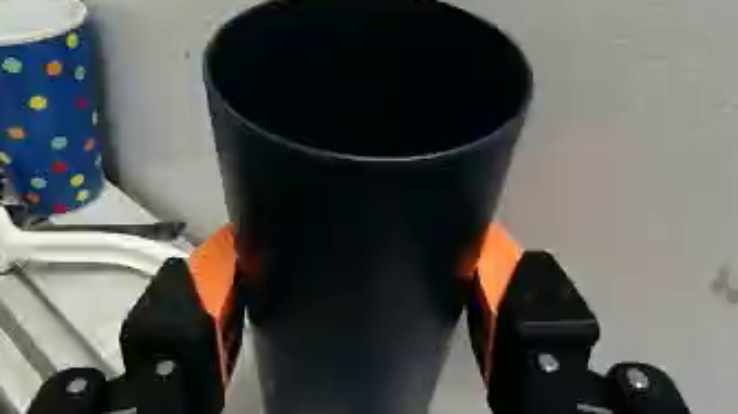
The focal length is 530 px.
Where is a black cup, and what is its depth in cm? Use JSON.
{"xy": [366, 106], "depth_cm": 17.8}
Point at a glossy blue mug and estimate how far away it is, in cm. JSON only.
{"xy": [14, 51], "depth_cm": 31.0}
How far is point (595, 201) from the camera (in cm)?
18.3
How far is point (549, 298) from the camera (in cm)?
13.3
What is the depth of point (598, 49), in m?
0.16
